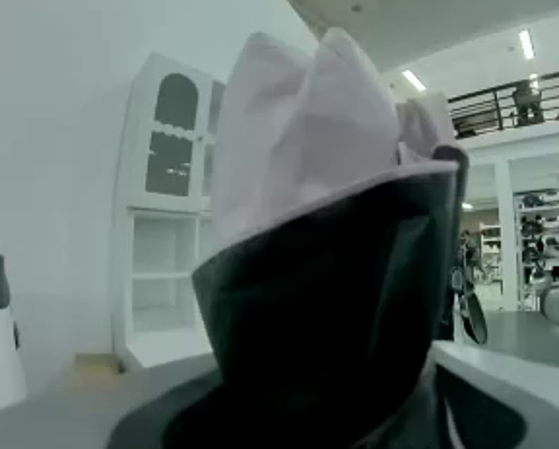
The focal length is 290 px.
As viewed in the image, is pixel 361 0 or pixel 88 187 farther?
pixel 361 0

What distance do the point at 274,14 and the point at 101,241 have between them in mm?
1798

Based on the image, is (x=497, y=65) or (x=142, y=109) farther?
(x=497, y=65)

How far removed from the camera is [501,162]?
11.046ft

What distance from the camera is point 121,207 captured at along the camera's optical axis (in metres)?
1.070

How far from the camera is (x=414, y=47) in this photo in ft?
14.607

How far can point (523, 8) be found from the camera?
2916 mm

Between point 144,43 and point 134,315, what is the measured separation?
1.235 meters

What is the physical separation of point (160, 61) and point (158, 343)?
1.081 metres

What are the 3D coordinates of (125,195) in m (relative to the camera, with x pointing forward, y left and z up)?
(1.045, 0.568, 0.098)

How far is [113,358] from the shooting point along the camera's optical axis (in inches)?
41.99

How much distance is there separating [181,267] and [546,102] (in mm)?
5145

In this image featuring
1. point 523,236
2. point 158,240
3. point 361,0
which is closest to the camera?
point 158,240

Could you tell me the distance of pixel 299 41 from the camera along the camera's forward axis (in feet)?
6.392

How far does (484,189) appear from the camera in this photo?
12.190 ft

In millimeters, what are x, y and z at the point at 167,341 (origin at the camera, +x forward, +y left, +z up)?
(1056, 418, -429)

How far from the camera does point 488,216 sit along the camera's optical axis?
12.330 feet

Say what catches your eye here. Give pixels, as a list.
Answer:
- umbrella (321, 185)
